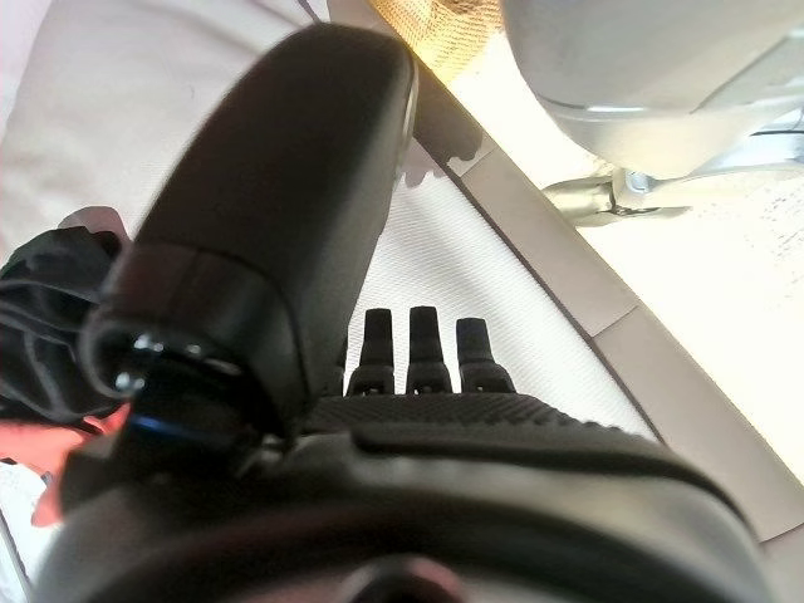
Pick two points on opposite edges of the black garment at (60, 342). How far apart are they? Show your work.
Actual size ≈ 18.3 cm
Endpoints: (60, 229), (60, 423)
Apparent size = 423 - 229 = 194 px
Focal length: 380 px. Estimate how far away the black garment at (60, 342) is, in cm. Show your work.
Distance from the camera = focal length * actual size / apparent size = 380 * 18.3 / 194 = 35.8 cm
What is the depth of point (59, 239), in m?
0.363
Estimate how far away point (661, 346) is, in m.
0.407
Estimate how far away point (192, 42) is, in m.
0.398
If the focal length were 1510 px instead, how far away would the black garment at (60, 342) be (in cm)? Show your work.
Distance from the camera = focal length * actual size / apparent size = 1510 * 18.3 / 194 = 142.4 cm
